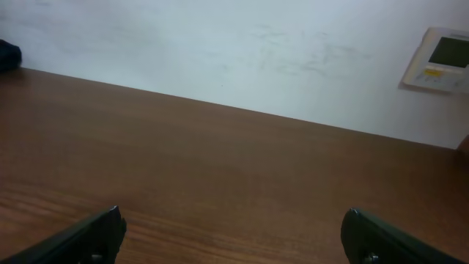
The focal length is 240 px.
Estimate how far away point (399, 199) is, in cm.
40.0
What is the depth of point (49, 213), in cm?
27.7
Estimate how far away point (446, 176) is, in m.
0.491
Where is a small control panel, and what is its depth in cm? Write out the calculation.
Pixel: (438, 59)
Opposite edges: (435, 89), (445, 29)
Size in the image = √((445 − 435)² + (89 − 29)²) = 61 px
Physical size ≈ 12.9 cm
Depth = focal length × physical size ÷ size in the image = 240 × 12.9 ÷ 61 = 50.8 cm
